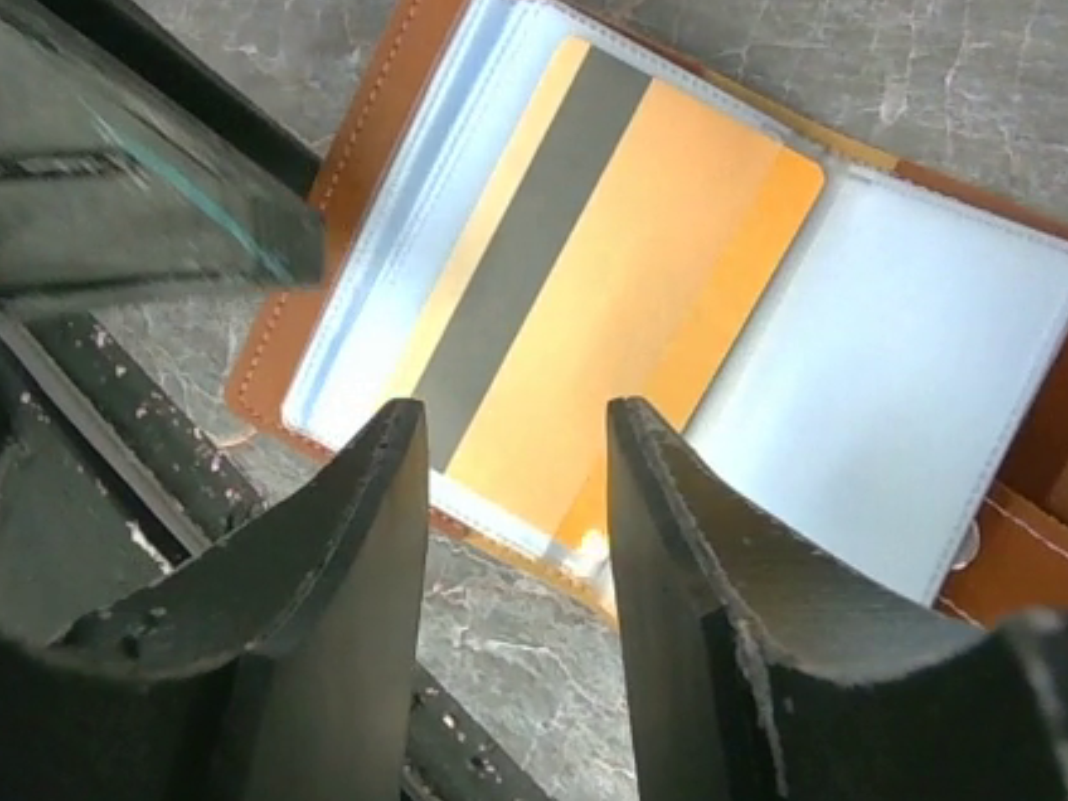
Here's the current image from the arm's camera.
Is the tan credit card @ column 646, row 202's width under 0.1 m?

yes

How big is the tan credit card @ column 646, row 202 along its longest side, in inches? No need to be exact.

Measured end to end, the tan credit card @ column 646, row 202 is approximately 3 in.

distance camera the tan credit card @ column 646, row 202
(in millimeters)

The estimated depth of the tan credit card @ column 646, row 202 from the camera is 196 mm.

